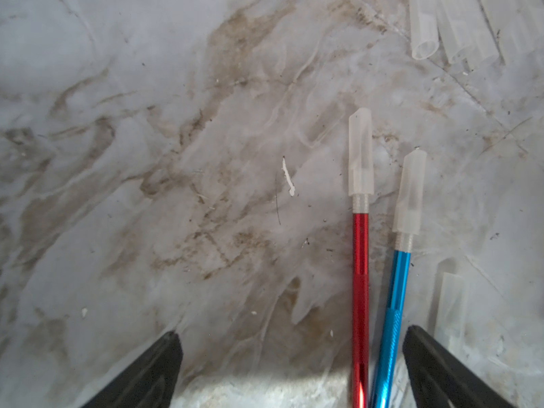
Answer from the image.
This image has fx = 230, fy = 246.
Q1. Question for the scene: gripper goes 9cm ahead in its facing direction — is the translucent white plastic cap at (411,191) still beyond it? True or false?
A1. False

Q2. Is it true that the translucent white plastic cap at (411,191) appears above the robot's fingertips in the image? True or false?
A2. True.

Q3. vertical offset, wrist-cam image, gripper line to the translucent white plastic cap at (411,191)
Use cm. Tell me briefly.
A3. 4.4cm up.

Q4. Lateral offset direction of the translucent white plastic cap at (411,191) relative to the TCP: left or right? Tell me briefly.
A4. The translucent white plastic cap at (411,191)? right.

